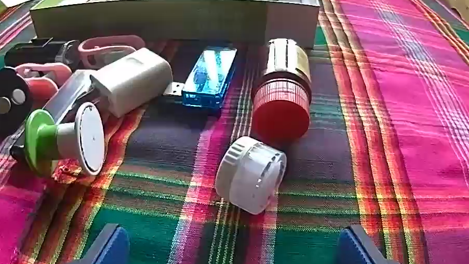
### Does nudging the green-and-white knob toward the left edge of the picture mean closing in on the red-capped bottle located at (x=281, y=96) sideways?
No

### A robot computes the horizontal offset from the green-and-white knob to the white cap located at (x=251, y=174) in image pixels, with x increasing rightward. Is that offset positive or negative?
Positive

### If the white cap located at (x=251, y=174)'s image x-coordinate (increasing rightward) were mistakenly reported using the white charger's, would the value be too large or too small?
Too small

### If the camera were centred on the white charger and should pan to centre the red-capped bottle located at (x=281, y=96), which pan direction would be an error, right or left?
Left

